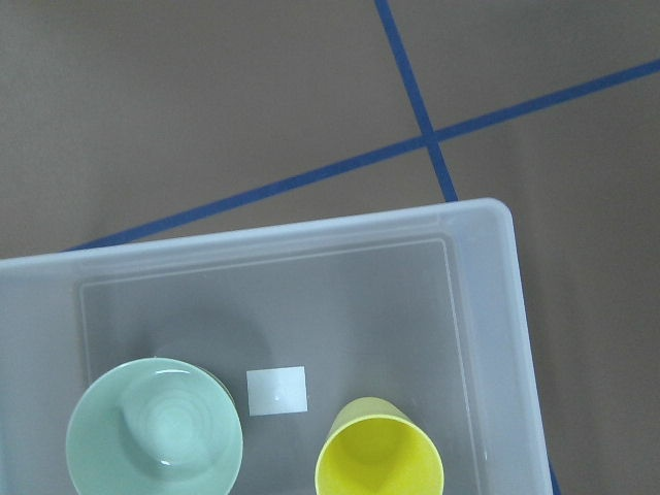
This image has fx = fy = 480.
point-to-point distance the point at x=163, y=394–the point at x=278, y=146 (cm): 21
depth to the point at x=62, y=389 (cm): 37
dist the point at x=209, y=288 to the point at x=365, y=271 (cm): 12
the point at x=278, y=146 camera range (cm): 39
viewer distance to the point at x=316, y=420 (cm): 37
